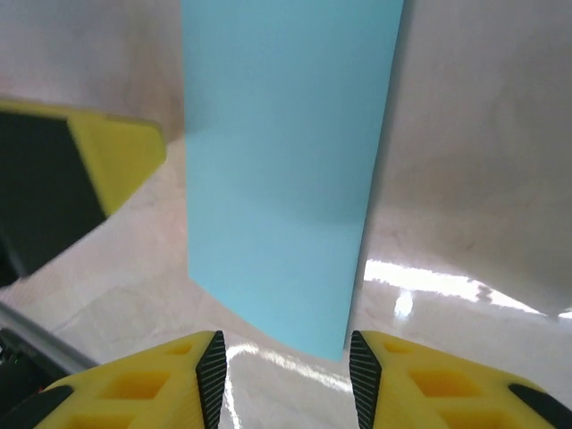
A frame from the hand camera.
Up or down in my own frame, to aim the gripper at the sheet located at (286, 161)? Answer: The gripper should go up.
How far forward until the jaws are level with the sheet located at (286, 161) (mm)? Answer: It's 63 millimetres.
